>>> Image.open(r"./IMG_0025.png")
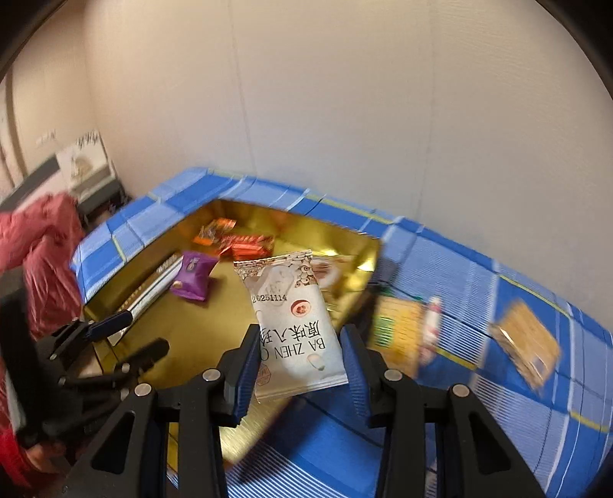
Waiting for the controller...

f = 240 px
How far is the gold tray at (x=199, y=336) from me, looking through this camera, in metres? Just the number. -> 0.231
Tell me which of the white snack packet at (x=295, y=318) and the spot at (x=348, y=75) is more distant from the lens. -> spot at (x=348, y=75)
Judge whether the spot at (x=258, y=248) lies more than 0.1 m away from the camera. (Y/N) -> Y
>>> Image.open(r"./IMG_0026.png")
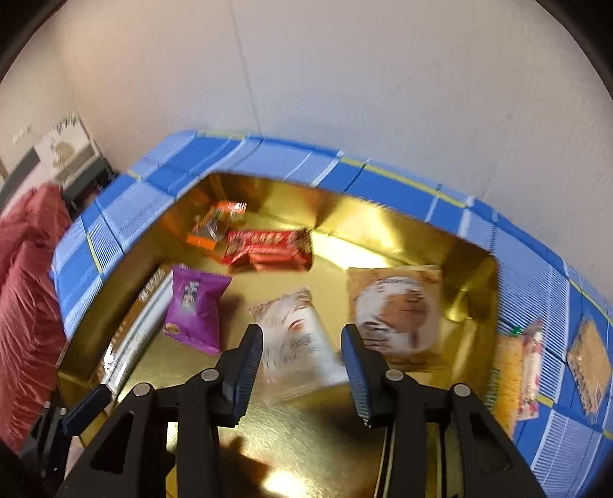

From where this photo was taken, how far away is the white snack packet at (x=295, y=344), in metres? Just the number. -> 0.152
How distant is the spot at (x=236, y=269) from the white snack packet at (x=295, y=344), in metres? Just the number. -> 0.091
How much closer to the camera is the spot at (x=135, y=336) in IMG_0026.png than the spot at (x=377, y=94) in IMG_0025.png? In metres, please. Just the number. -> 0.110
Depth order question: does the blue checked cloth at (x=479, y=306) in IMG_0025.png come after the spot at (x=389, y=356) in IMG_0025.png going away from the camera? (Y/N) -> Y
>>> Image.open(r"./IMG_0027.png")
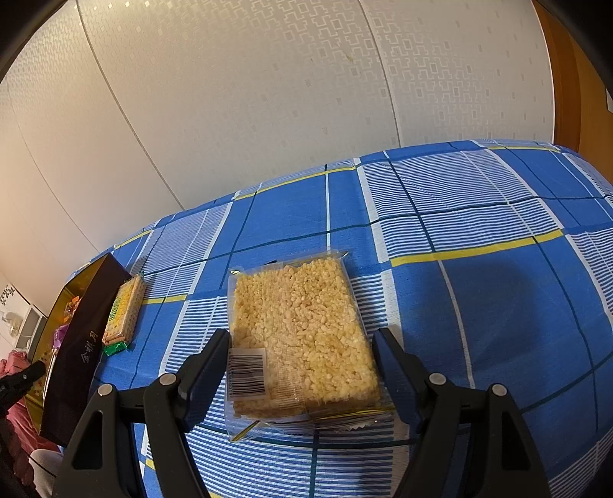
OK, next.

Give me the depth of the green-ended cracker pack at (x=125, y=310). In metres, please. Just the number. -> 0.201
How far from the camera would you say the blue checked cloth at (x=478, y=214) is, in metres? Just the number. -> 0.149
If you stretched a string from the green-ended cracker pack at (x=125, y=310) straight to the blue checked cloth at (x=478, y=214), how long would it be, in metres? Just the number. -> 0.352
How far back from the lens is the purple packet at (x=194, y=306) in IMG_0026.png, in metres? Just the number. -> 0.157
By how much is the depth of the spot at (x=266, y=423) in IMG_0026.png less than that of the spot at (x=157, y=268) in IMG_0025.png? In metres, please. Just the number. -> 0.172
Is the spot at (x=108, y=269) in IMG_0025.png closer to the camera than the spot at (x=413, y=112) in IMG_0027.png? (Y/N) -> N
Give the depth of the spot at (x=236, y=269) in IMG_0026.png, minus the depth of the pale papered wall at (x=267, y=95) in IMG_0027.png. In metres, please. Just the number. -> -0.047
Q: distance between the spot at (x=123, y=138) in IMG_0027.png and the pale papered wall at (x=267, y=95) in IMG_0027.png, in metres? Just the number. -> 0.273
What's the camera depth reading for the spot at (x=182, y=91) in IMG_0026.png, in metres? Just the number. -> 0.412
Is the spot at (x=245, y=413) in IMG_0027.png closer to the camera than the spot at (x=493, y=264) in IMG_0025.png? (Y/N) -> Y
